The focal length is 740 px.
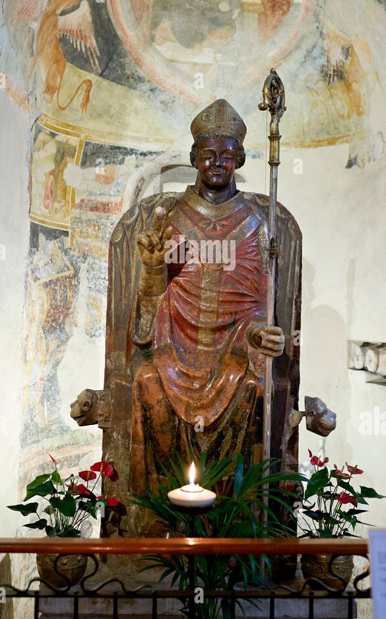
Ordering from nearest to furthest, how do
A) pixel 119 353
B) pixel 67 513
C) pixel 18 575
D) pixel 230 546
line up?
pixel 230 546, pixel 67 513, pixel 119 353, pixel 18 575

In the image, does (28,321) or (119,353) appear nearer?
(119,353)

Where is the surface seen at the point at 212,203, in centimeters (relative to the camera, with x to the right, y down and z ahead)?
(14, -76, 527)

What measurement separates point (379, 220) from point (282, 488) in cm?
329

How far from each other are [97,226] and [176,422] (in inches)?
139

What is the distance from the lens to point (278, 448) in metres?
4.97

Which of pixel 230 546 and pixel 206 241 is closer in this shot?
pixel 230 546

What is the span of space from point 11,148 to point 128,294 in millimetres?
1883

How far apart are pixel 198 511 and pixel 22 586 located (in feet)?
15.3

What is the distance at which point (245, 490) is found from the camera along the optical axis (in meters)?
3.54

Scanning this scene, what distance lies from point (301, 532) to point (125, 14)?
603cm

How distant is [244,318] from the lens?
5.03m

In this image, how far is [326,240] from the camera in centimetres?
778

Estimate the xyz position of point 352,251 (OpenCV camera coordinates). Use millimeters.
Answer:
(1629, -597, 7535)

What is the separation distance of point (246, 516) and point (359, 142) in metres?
4.35

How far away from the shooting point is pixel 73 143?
7513mm

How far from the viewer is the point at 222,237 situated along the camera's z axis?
5.17 m

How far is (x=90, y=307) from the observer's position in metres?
7.84

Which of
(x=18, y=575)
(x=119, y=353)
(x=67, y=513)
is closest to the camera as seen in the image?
(x=67, y=513)

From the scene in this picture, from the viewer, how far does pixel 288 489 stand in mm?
4496

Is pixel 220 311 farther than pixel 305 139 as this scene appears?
No

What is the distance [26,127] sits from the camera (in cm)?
668

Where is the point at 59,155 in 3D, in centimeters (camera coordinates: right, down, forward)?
(-134, -154, 736)
